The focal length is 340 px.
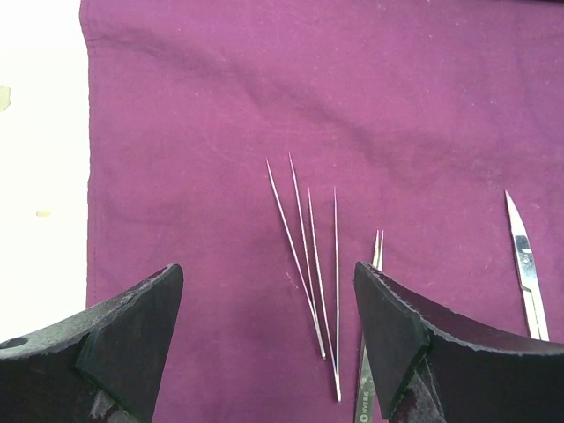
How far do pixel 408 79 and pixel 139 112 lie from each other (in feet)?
0.617

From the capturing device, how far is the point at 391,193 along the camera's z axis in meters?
0.227

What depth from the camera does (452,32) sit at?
24.6cm

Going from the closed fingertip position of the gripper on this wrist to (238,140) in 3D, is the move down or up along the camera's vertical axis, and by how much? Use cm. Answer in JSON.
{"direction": "up", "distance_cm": 7.4}

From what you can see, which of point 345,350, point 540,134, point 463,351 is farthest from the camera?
point 540,134

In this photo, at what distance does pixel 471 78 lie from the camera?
239 millimetres

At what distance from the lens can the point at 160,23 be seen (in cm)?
24.5

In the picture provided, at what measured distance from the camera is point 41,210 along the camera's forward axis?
0.228m

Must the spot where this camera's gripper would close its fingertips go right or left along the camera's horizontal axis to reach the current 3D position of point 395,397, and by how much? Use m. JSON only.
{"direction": "right", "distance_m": 0.039}

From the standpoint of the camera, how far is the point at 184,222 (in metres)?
0.223

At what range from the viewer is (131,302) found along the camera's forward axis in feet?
0.328

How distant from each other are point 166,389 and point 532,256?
0.801 feet

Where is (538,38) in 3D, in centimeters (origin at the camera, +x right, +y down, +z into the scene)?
(18.1, -12.7, 24.5)

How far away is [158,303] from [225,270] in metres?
0.101

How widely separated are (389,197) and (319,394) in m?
0.130

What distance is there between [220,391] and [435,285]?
149mm

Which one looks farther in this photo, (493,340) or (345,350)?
(345,350)

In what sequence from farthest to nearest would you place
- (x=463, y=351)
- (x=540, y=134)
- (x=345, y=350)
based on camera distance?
1. (x=540, y=134)
2. (x=345, y=350)
3. (x=463, y=351)

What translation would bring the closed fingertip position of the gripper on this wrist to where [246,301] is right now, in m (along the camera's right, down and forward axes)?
(-0.018, 0.030, 0.067)

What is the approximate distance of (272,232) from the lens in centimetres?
22.2

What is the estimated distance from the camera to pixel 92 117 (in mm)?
236

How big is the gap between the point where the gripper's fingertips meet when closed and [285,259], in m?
0.072

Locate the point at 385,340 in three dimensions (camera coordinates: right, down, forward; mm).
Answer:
(31, 39, 107)

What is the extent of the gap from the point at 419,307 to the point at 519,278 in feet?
0.550

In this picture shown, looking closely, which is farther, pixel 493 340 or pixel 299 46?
pixel 299 46

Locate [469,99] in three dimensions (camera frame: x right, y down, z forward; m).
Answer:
(0.126, -0.080, 0.237)
